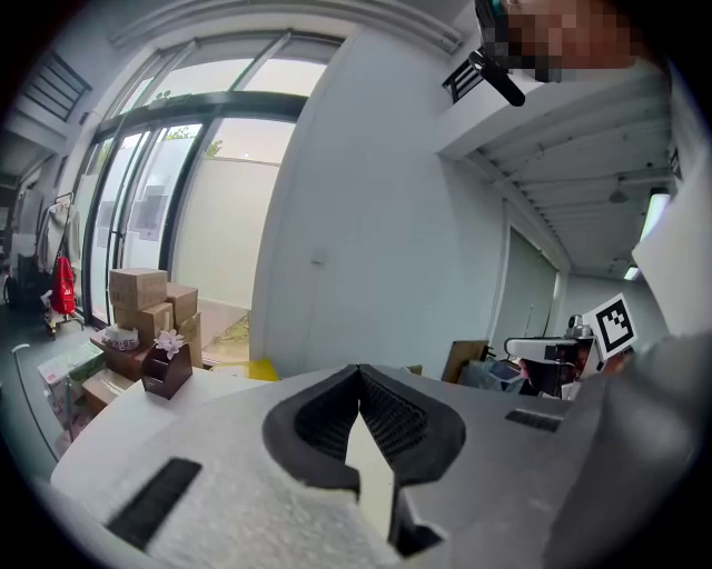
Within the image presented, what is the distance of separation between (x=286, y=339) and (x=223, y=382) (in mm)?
601

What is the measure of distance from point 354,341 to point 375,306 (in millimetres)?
295

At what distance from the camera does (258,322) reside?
95.1 cm

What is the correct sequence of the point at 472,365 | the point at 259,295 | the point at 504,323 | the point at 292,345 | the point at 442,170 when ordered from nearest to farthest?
the point at 259,295 → the point at 292,345 → the point at 442,170 → the point at 472,365 → the point at 504,323

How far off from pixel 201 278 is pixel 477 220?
2576 mm

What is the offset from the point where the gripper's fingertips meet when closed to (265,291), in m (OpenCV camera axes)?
(-0.570, -0.007, 0.841)

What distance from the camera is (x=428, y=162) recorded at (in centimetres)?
119.9

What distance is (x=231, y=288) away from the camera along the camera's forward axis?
1.176 m

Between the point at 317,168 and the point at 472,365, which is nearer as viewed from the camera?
the point at 317,168

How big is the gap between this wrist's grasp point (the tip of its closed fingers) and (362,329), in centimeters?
108.6

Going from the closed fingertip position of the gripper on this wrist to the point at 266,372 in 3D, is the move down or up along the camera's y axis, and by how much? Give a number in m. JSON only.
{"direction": "down", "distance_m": 0.445}

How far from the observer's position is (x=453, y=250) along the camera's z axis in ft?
4.396

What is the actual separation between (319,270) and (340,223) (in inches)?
13.15

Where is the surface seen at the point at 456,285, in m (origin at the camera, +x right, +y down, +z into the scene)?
(0.895, 0.009, 1.385)

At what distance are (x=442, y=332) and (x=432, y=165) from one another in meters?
1.497

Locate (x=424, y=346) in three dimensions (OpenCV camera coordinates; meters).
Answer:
(0.579, 0.538, 1.345)

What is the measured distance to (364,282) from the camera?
113.4 cm

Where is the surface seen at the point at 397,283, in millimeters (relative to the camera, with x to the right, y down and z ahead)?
(296, -1, 1208)

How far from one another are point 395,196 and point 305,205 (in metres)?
0.648

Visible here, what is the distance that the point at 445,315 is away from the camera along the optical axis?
138.0cm

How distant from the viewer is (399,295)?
1221mm

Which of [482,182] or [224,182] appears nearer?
[224,182]

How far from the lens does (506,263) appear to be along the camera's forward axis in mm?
1602

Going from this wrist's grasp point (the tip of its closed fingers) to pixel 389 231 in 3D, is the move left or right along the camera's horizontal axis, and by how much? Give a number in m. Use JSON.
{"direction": "right", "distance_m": 0.224}

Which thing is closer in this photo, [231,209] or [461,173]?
[231,209]

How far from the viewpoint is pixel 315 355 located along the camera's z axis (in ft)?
3.556

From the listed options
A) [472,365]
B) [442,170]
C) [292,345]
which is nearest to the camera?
[292,345]
